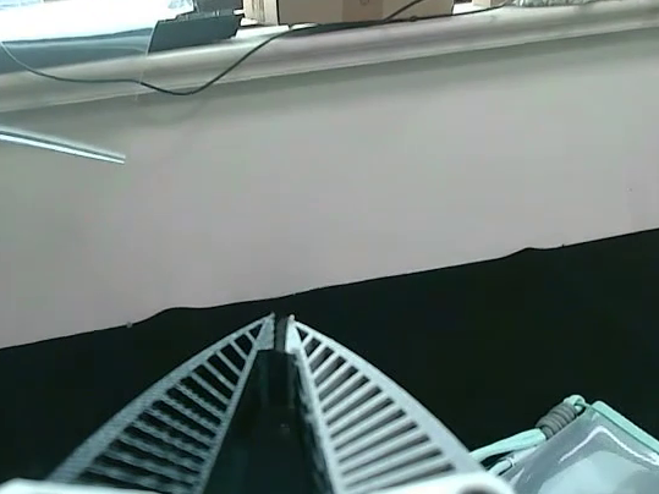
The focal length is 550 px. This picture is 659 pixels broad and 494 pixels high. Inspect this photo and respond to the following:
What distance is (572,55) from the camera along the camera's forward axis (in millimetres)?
526

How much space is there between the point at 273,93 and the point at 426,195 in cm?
18.4

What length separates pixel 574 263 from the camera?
597 millimetres

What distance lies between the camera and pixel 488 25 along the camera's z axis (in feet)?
1.613

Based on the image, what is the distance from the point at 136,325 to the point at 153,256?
9.2cm

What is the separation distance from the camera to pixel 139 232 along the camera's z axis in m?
0.539

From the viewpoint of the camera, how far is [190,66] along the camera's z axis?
0.457 metres

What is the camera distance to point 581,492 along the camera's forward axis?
13.38 inches

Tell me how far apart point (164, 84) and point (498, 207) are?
348 mm

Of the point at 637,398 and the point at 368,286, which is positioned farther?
the point at 368,286

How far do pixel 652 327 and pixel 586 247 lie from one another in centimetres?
15.0

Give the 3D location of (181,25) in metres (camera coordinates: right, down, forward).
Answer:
(-0.127, -0.190, 0.479)

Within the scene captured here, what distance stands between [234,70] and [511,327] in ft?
1.107

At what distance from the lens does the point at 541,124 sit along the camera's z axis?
55.0cm

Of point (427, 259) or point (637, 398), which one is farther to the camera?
point (427, 259)

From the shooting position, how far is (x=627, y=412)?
0.404 m

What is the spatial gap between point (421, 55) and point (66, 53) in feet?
0.979

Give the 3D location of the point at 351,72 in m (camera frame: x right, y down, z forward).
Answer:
(0.020, -0.155, 0.494)

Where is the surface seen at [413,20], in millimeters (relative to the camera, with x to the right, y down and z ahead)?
(75, -201, 495)

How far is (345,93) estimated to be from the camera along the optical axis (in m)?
0.503
